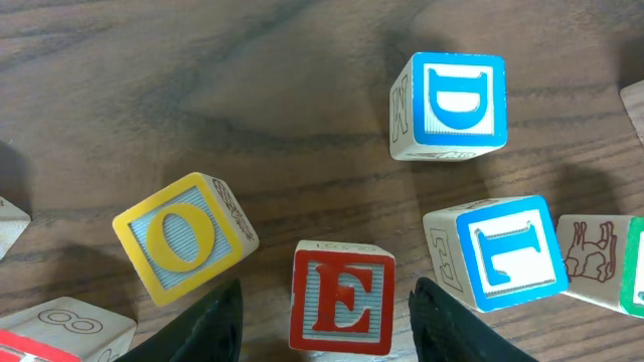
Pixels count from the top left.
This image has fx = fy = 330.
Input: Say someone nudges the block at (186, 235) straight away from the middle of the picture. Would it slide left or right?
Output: left
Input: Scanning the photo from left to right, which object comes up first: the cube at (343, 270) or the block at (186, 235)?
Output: the block
